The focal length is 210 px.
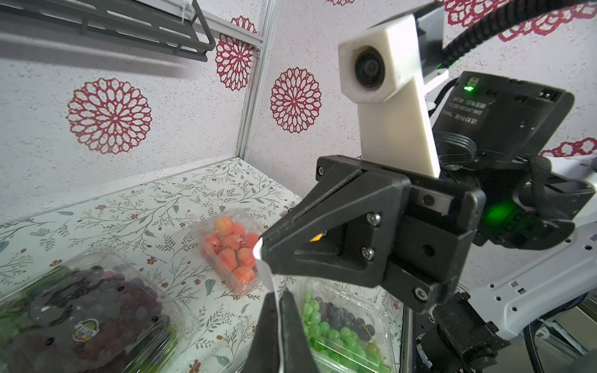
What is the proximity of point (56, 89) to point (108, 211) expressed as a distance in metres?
0.244

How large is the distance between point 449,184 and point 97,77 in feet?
2.005

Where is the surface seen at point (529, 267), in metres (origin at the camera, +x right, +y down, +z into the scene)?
(0.360, 0.114, 0.305)

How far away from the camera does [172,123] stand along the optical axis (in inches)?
24.21

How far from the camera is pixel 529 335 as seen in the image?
0.295 metres

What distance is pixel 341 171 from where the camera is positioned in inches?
4.79

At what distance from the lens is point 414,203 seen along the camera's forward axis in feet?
0.354

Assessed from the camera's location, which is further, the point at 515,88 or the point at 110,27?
the point at 110,27

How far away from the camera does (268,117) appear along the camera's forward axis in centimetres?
81.9

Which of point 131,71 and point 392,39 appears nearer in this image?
point 392,39

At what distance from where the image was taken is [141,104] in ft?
1.719

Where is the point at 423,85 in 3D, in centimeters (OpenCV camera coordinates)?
(7.1, -4.7, 10.6)

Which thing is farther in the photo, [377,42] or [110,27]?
[110,27]

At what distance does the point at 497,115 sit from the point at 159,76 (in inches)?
25.25

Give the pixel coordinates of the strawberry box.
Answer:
[231, 251]

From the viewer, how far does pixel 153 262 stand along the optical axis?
41.0 centimetres

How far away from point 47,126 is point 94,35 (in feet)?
0.643

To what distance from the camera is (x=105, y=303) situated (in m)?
0.264
